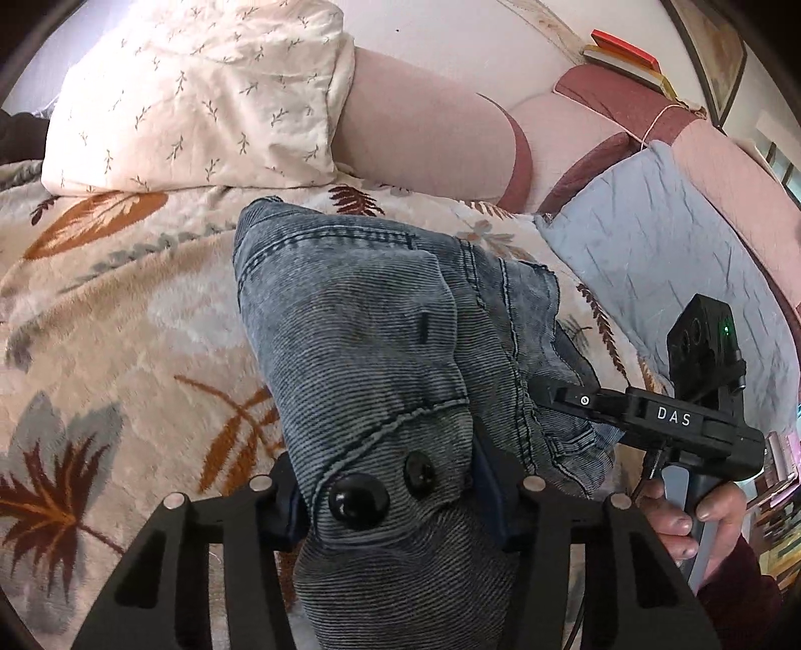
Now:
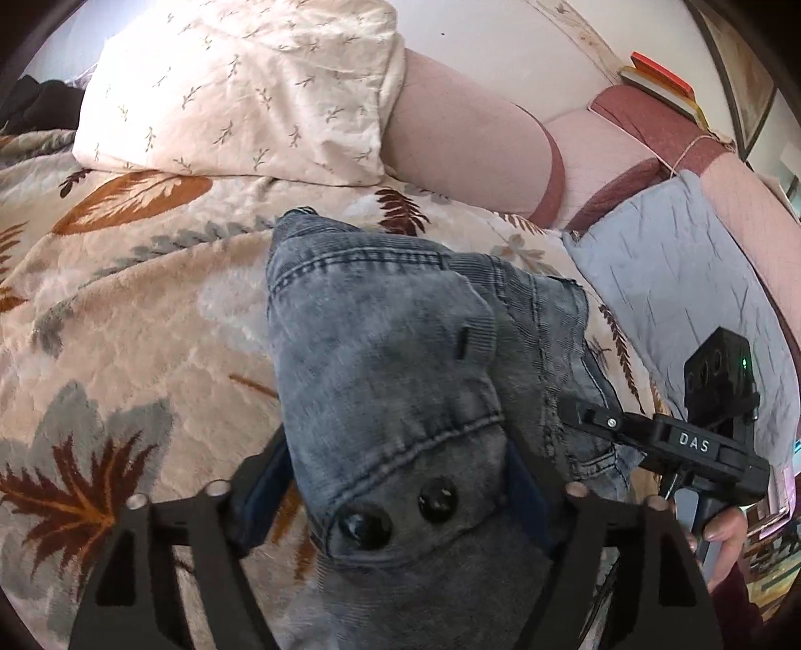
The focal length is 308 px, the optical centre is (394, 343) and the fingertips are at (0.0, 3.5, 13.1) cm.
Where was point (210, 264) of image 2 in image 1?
[159, 273]
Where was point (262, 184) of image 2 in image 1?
[215, 193]
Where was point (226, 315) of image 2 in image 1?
[173, 320]
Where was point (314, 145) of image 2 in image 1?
[262, 149]
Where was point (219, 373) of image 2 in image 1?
[165, 375]
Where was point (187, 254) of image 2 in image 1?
[137, 265]
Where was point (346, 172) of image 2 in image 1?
[296, 173]
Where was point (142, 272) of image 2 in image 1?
[98, 286]
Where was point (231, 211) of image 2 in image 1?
[183, 222]
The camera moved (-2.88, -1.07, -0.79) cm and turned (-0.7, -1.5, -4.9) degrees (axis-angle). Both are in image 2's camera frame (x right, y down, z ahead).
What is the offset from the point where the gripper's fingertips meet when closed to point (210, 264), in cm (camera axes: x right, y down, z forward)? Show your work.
Match in image 1: (159, 273)
Lens distortion: too large to triangulate
Depth ≈ 16.6 cm
Right of the camera ≈ -11.8 cm
Down from the camera ≈ -5.0 cm
Offset = (right, down, depth) − fingertips = (-11.8, -5.0, 16.6) − (0.0, 3.5, 13.1) = (-11.8, -8.5, 3.5) cm
Between the fingers? no
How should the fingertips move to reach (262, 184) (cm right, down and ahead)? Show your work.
Match in image 1: (215, 193)
Lens distortion: too large to triangulate
Depth ≈ 24.9 cm
Right of the camera ≈ -12.8 cm
Down from the camera ≈ -15.4 cm
Offset = (right, down, depth) − fingertips = (-12.8, -15.4, 24.9) − (0.0, 3.5, 13.1) = (-12.8, -18.9, 11.8) cm
Between the fingers? no
